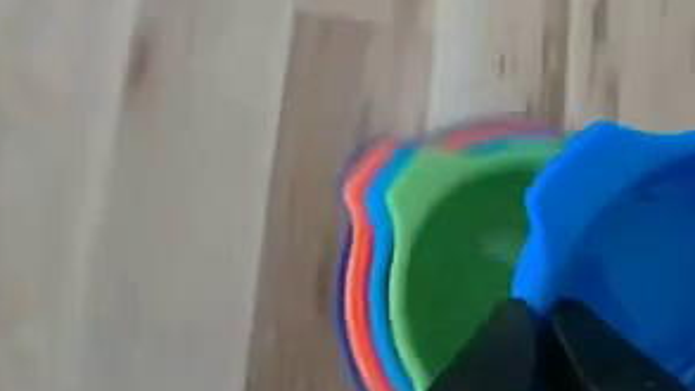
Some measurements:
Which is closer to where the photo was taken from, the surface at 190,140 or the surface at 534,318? In the comparison between the surface at 190,140 and the surface at 534,318, the closer to the camera is the surface at 534,318.
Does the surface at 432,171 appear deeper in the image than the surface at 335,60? no
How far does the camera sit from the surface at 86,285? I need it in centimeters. The range from the camera to the surface at 86,285 is 21.9 centimeters.
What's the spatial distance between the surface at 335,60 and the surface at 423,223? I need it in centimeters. The direct distance between the surface at 335,60 and the surface at 423,223 works out to 8.8 centimeters.
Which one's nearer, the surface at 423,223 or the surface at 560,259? In the comparison between the surface at 423,223 and the surface at 560,259, the closer to the camera is the surface at 560,259.
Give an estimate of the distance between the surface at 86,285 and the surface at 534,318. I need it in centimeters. The direct distance between the surface at 86,285 and the surface at 534,318 works out to 15.4 centimeters.
